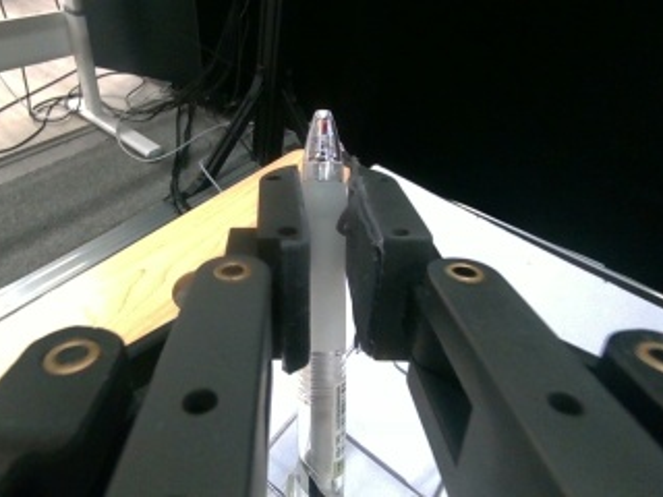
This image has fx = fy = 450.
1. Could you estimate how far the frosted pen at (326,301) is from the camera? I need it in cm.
Around 10.1 cm
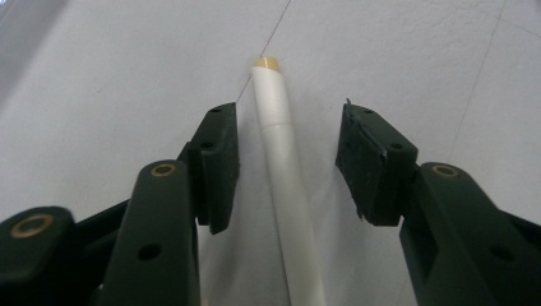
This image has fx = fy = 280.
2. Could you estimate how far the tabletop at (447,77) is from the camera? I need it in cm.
Around 12.4 cm
